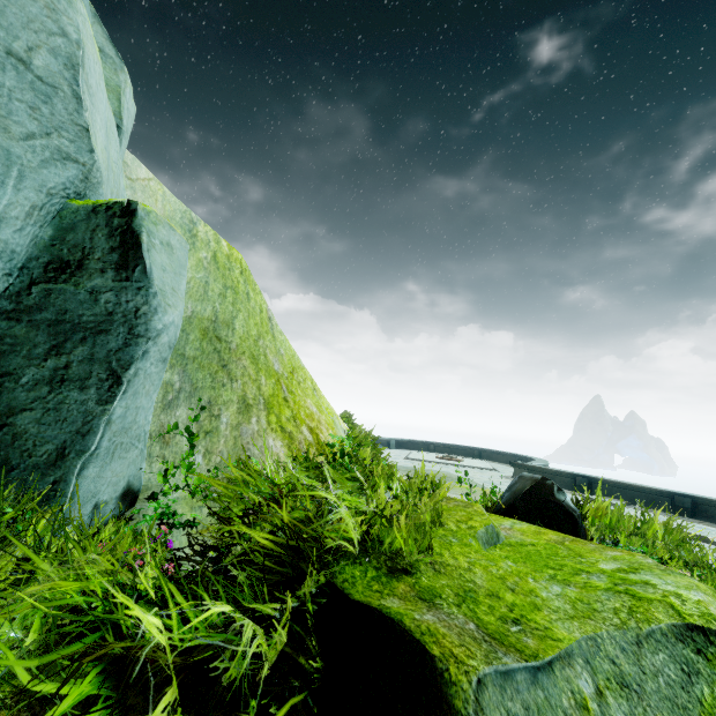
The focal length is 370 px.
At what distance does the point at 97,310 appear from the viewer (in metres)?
3.03

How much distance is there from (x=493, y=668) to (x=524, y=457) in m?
27.9

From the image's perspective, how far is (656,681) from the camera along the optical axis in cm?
146

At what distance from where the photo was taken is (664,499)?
49.0ft

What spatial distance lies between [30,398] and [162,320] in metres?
1.10

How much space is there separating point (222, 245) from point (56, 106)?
3327 mm

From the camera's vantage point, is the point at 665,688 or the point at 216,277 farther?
the point at 216,277

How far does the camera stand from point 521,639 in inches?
59.8

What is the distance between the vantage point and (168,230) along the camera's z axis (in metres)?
3.73

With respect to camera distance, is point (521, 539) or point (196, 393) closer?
point (521, 539)

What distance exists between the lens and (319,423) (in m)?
6.11

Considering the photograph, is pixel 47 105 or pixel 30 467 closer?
pixel 30 467

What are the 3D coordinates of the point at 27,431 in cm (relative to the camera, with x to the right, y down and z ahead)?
(-244, 54, 269)

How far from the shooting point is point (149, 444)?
3.98m

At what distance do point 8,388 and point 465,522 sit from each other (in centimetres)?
345

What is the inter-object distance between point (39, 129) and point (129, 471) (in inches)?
113

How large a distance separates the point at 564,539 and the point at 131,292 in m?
3.94

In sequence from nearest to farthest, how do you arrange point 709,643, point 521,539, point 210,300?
point 709,643, point 521,539, point 210,300

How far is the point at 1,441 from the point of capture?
8.61 ft

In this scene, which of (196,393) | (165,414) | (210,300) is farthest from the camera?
(210,300)

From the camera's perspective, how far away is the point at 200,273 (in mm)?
5701

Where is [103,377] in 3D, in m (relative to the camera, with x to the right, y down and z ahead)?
(-2.05, 0.16, 2.95)

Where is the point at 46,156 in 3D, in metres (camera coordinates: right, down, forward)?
(-2.51, -1.62, 2.96)
